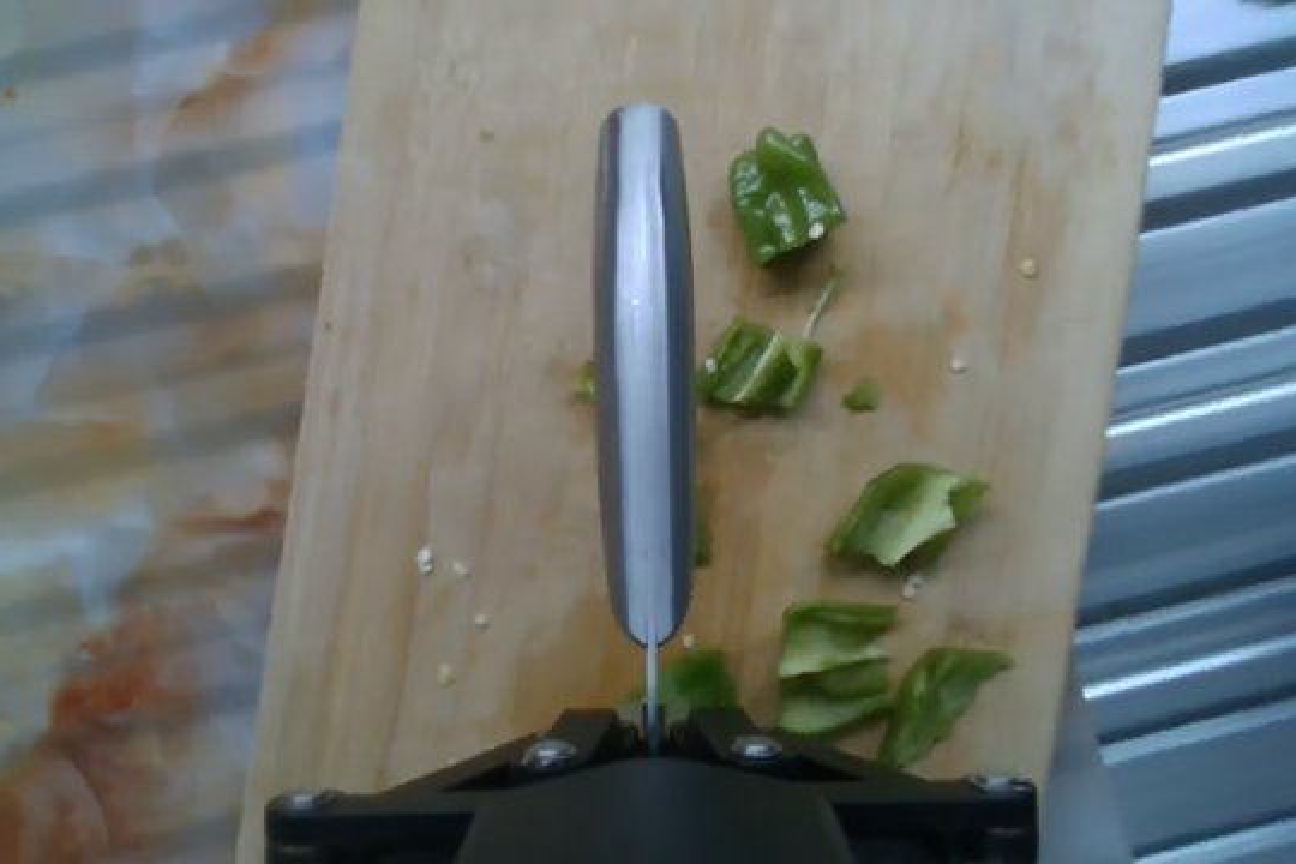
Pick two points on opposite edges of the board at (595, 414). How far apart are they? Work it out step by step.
Physical span ~ 23.5 cm
Opposite edges: (310, 373), (1096, 488)
Span in the image = sqrt((1096 - 310)**2 + (488 - 373)**2) = 794 px
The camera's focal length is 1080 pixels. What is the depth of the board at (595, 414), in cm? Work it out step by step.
Distance from the camera = focal length * physical span / span in the image = 1080 * 23.5 / 794 = 32.0 cm
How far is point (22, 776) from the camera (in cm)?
33.2
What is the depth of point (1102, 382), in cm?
32.5
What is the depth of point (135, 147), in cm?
32.5
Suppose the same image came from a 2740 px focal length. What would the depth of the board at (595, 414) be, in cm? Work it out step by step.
Distance from the camera = focal length * physical span / span in the image = 2740 * 23.5 / 794 = 81.1 cm
